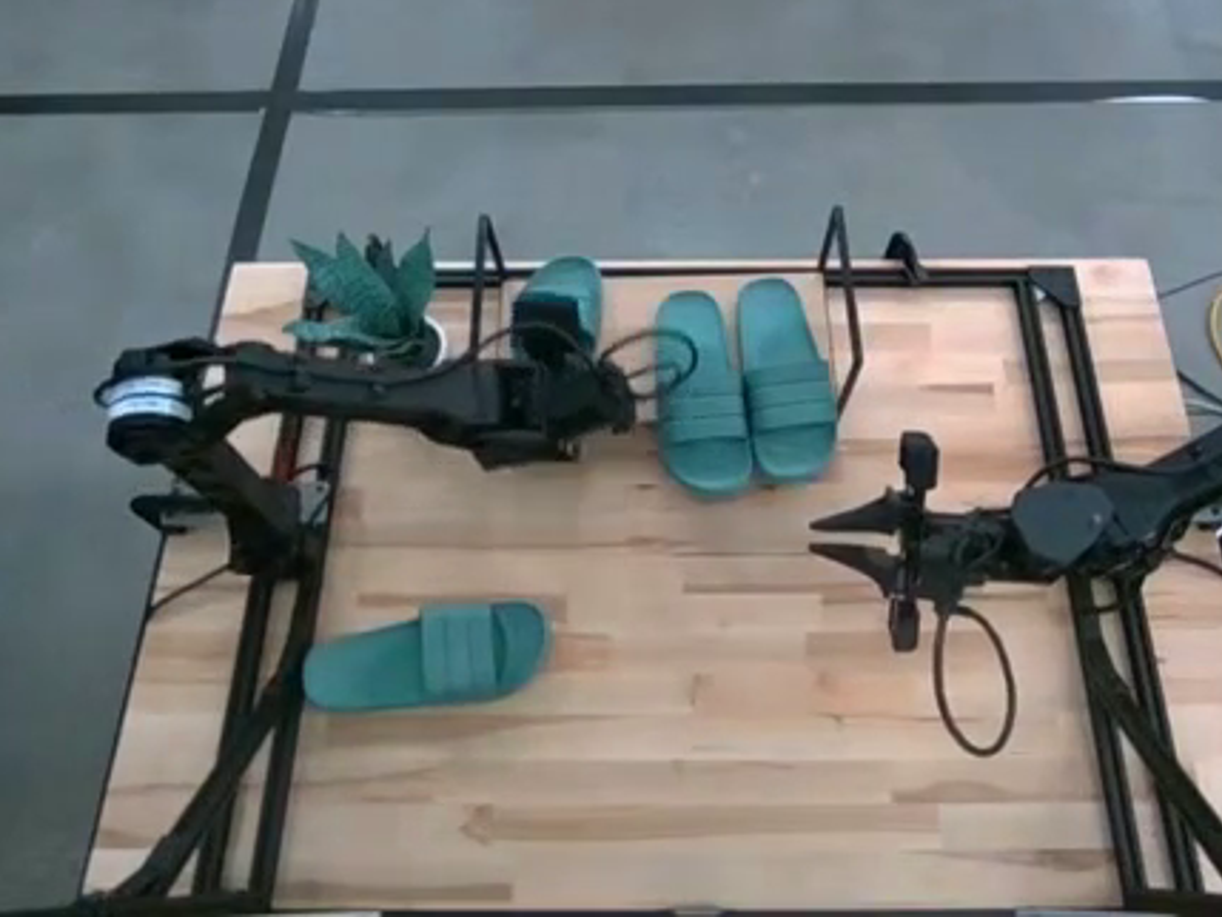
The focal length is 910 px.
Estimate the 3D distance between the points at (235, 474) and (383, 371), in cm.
19.7
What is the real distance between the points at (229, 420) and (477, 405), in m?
0.189
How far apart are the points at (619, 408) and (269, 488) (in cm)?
37.3
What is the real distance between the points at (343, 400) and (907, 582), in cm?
48.7
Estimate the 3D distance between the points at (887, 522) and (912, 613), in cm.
8.2
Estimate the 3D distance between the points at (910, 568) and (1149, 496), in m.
0.201
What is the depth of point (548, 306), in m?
0.887
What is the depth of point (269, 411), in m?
0.692
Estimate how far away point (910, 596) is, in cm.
78.6
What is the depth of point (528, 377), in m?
0.813
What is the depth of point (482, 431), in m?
0.771
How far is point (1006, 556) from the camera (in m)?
0.746
